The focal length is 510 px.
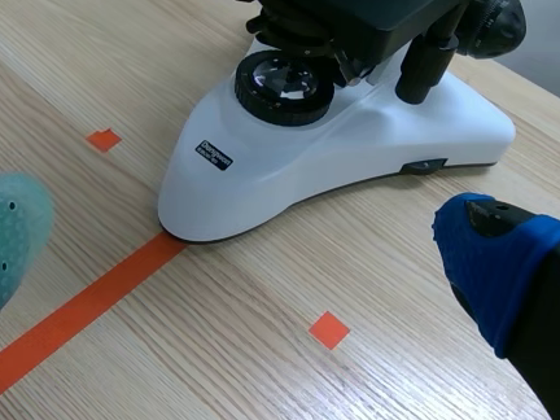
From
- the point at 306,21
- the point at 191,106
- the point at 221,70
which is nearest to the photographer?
the point at 306,21

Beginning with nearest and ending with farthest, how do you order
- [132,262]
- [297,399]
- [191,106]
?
[297,399]
[132,262]
[191,106]

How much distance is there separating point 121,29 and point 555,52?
4.361 feet

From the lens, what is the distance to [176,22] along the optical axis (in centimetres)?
48.5

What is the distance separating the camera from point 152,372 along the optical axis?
28.3 centimetres

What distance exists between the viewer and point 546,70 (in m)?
1.43

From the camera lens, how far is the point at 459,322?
34.3cm

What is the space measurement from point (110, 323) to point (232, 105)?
5.96 inches

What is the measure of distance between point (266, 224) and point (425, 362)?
138mm

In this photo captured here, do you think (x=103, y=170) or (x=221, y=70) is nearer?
(x=103, y=170)

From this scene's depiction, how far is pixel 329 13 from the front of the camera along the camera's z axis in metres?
0.21

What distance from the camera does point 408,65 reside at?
0.34 m

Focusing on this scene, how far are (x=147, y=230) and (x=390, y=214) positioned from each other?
181mm

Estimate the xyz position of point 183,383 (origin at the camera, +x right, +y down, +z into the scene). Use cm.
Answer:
(-5.4, 9.6, 28.2)

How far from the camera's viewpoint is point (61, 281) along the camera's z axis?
0.30 metres

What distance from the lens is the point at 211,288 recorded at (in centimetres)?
32.2

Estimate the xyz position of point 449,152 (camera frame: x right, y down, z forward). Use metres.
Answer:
(0.135, -0.046, 0.404)

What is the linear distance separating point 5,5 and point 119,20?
0.10 meters

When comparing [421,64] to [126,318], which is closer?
[126,318]

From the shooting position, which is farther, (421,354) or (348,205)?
(348,205)

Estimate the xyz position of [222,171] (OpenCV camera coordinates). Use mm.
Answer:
(-35, -23, 308)

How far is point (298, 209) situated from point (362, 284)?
72 mm

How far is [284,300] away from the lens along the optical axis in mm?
327
